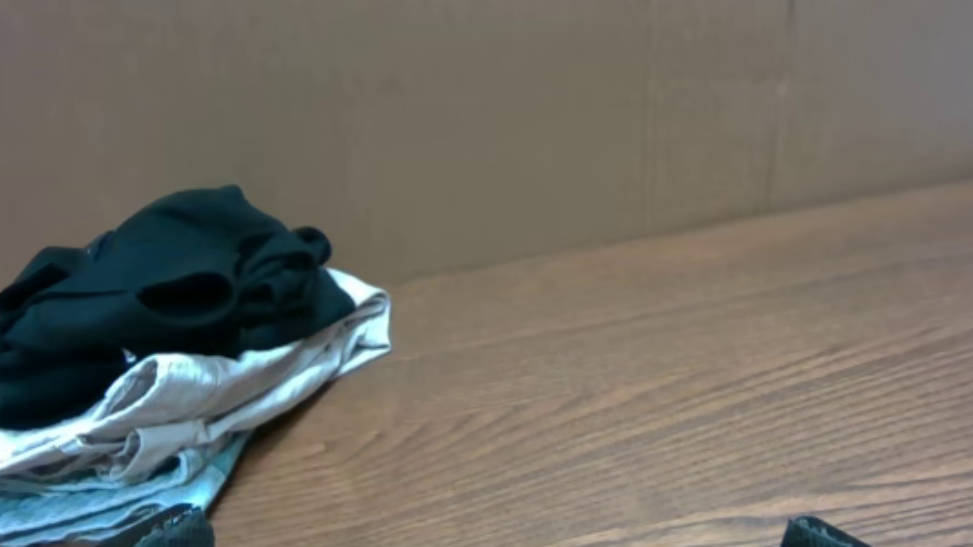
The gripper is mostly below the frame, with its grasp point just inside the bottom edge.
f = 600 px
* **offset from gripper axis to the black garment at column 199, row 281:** 17.2 cm to the left and 5.2 cm down
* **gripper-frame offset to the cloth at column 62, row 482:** 25.6 cm to the left, 16.0 cm down and 19.8 cm forward
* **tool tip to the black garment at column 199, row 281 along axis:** 24.5 cm
